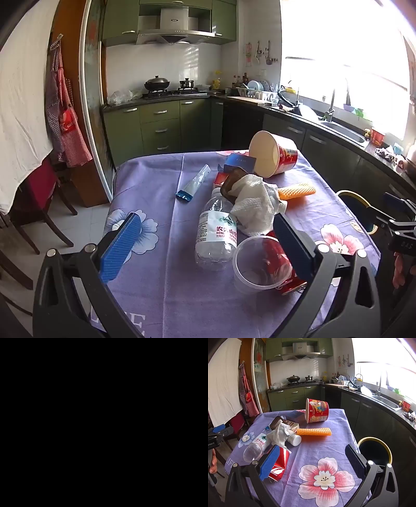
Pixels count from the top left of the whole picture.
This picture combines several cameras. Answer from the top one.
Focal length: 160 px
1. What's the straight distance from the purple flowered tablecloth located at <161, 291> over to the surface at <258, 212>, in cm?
21.0 cm.
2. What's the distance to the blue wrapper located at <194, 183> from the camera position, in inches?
15.8 in.
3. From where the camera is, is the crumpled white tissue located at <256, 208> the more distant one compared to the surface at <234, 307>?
Yes.
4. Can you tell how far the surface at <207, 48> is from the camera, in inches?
73.7 in.
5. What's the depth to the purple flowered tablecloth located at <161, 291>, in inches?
7.6 in.
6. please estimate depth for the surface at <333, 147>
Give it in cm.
71.4 cm.
